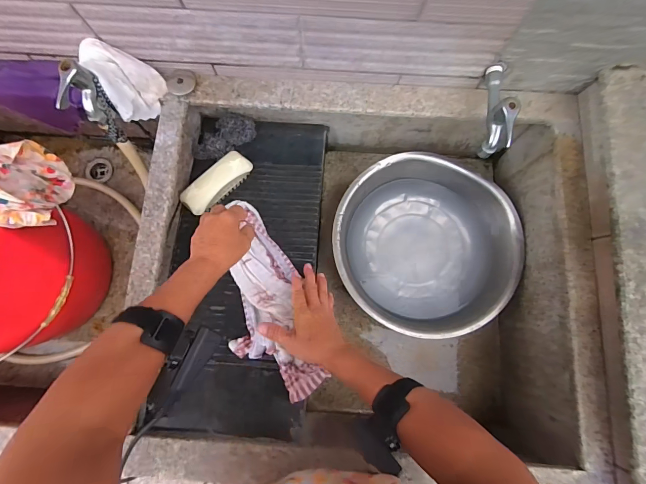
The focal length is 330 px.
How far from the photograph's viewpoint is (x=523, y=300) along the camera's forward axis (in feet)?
1.968

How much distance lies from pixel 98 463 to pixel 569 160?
67.4cm

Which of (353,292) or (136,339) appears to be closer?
(136,339)

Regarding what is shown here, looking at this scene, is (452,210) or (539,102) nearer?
(539,102)

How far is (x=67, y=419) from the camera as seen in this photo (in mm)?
255

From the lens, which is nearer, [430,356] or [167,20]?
[167,20]

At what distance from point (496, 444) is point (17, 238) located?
60.5 cm

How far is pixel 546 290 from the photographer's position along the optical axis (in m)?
0.538

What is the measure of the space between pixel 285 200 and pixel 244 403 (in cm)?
33.4

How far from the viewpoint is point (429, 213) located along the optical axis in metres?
0.700

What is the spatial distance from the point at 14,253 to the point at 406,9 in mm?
591

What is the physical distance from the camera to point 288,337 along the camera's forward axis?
0.462m

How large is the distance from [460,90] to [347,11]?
22.6cm

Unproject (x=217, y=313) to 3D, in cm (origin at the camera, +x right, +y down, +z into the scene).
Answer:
(-17.0, 11.6, 53.7)

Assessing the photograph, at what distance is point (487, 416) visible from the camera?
2.153 feet

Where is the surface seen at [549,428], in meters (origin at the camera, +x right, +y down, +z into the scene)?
(0.343, 0.283, 0.505)

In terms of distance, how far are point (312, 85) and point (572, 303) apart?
1.669ft

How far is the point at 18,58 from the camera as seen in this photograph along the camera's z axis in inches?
21.09

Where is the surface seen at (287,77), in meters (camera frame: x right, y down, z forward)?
(-0.059, -0.271, 0.548)

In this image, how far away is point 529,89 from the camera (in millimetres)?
527

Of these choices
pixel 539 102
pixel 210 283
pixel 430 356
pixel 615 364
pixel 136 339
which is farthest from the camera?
pixel 430 356

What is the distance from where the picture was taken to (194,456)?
1.454 feet

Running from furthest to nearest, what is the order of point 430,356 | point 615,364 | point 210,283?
point 430,356
point 615,364
point 210,283
